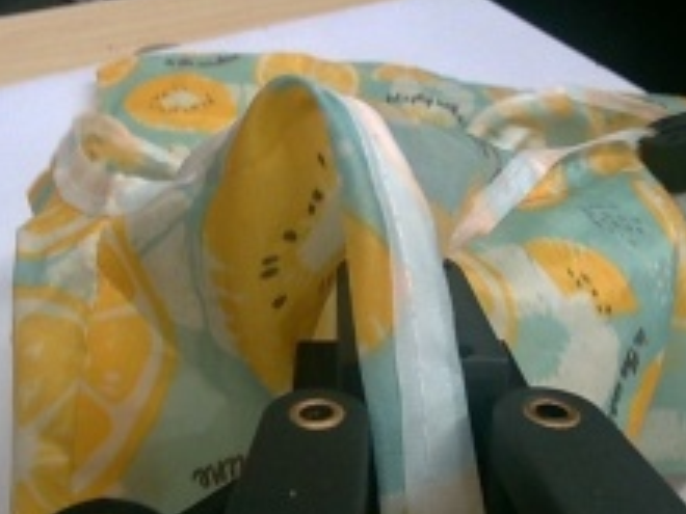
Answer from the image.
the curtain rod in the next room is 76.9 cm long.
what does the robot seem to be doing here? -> it seems to be gripping or handling a piece of fabric.
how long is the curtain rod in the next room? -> 76.9 cm
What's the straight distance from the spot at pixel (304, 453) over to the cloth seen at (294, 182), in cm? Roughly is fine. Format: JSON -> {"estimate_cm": 7}
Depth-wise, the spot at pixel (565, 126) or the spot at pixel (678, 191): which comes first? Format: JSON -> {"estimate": "spot at pixel (678, 191)"}
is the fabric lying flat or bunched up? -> it's bunched up and wrinkled.
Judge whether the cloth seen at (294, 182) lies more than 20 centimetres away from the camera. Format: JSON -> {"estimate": false}
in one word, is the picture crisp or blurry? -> blurry
